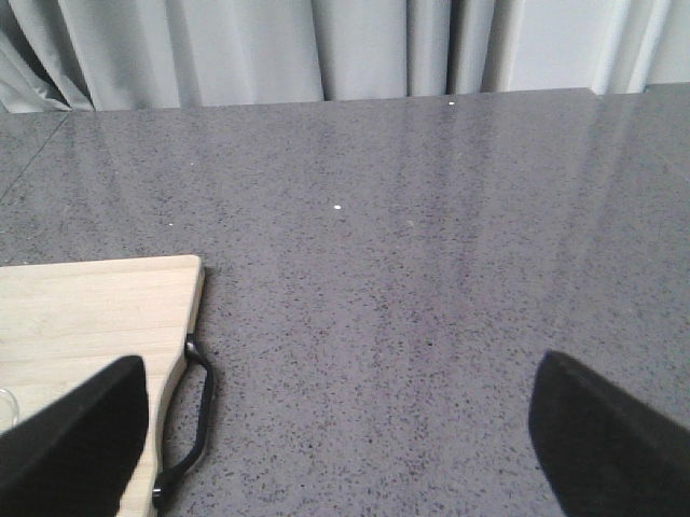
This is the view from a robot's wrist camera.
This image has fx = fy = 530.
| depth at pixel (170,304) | 0.378 metres |
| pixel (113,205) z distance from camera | 0.510 metres |
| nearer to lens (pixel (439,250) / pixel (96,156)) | Pixel (439,250) |
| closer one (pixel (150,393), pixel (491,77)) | Pixel (150,393) |
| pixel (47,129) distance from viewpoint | 0.637 metres |
